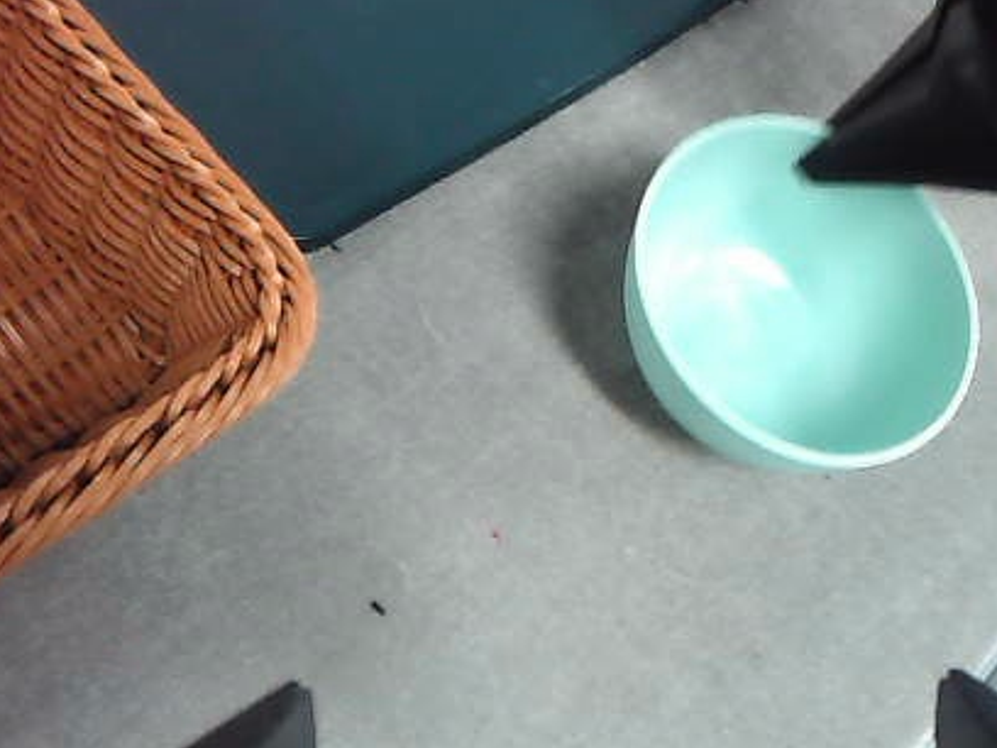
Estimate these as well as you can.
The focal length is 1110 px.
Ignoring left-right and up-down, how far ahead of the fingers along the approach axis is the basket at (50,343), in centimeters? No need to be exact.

Approximately 20 centimeters.

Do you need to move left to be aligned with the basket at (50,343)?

Yep.

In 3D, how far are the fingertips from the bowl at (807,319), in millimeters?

Approximately 310 millimeters.

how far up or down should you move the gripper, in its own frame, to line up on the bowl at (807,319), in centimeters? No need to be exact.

Down: 3 centimeters.

